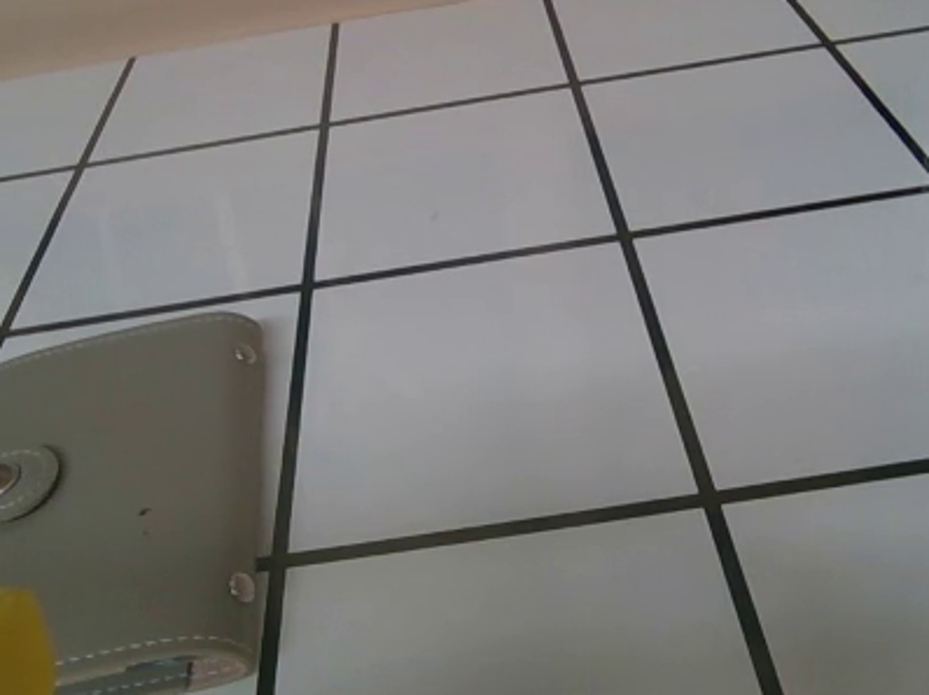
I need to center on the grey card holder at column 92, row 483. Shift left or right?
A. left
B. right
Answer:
A
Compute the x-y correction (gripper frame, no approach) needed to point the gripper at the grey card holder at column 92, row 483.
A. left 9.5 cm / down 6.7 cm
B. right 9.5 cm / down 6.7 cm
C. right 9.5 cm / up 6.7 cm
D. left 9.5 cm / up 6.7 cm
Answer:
A
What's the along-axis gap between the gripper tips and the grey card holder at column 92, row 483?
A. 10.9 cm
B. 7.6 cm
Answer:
A
